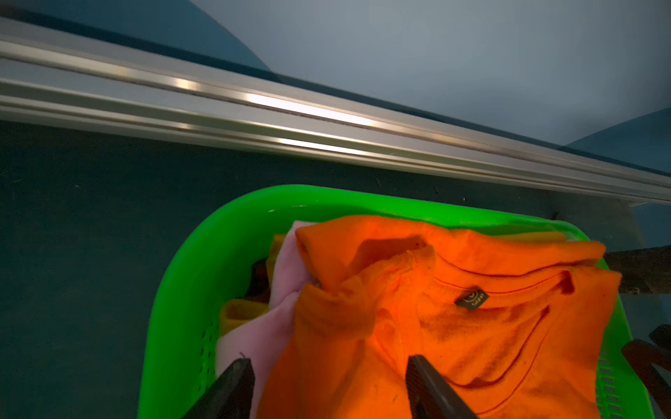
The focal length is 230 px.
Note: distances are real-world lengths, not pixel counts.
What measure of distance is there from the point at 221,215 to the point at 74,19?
0.528 feet

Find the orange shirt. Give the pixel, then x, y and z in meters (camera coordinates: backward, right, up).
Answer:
(454, 326), at (-0.174, 0.090, -0.076)

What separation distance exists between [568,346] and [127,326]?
1.168 feet

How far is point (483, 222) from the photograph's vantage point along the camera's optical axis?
0.656 ft

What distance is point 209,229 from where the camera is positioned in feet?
0.395

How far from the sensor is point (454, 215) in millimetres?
189

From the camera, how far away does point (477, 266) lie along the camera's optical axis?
0.177 meters

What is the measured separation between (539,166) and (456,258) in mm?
230

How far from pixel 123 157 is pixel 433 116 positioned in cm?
29.2

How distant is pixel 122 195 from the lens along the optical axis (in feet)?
0.581

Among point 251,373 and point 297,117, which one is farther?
point 297,117

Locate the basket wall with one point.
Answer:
(182,290)

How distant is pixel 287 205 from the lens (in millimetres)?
146

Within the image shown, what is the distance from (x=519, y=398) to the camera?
0.191 m

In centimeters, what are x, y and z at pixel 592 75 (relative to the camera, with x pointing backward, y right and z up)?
(-21.2, 23.6, 12.0)

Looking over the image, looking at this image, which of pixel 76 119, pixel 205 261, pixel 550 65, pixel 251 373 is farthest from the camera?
pixel 550 65

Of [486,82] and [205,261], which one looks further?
[486,82]

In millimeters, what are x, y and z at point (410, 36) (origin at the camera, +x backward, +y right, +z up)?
(-172, 58, 124)

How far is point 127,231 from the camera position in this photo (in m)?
0.173
